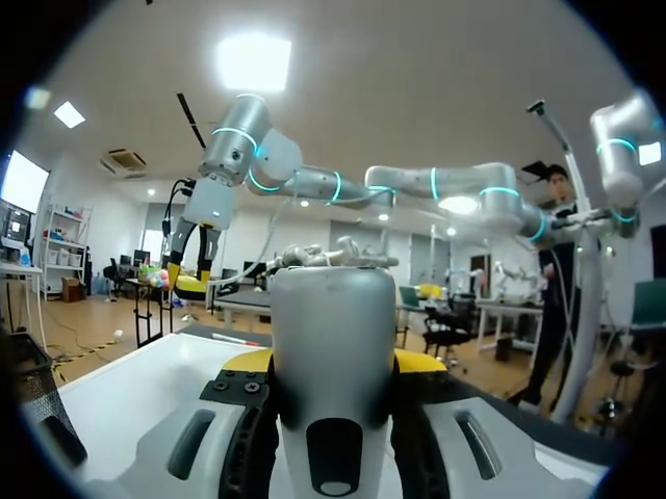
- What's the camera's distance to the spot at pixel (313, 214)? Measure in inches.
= 191.9
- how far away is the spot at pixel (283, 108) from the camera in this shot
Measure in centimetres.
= 189.2
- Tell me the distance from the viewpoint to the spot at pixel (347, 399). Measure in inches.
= 2.8
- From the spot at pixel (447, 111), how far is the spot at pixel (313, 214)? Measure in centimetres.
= 363.9
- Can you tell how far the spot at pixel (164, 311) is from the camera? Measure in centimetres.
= 284.4
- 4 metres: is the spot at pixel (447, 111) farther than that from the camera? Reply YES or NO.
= NO
